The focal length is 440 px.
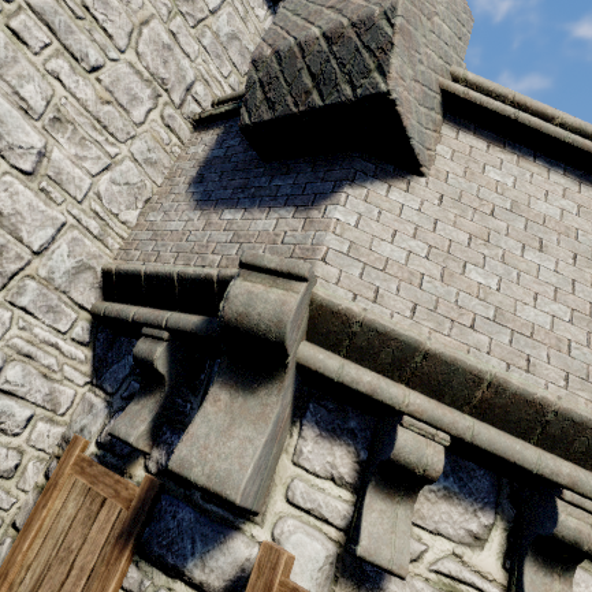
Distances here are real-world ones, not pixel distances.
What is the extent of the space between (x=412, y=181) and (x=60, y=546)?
12.4 feet

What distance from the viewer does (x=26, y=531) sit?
3403mm

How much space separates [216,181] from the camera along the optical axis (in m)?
4.07

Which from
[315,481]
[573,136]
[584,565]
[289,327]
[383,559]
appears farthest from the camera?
[573,136]

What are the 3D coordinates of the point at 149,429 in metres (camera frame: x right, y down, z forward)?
(-1.12, 0.99, 3.31)

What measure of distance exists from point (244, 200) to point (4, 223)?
1998mm

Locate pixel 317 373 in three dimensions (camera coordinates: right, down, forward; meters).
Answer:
(0.12, 0.48, 2.90)

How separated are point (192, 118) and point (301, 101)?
2.13 metres

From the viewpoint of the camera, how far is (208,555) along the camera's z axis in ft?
9.31

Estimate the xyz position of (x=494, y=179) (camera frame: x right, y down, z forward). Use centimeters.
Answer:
(156, -96, 365)

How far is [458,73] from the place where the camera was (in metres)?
3.84

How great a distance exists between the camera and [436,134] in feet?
11.8

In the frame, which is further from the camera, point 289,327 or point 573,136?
point 573,136

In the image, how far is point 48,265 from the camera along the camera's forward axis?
3.63 m

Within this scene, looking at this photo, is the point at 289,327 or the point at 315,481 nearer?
the point at 289,327

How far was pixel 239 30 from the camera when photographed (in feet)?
17.6

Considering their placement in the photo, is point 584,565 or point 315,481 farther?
point 584,565

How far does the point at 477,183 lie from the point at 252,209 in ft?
5.92

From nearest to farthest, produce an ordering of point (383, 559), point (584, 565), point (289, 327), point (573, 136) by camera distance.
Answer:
point (289, 327), point (383, 559), point (584, 565), point (573, 136)

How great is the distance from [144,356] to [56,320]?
1.05 metres

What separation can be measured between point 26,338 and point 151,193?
1.88 meters

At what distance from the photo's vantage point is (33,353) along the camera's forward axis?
3.60m

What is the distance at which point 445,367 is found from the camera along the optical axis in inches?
119
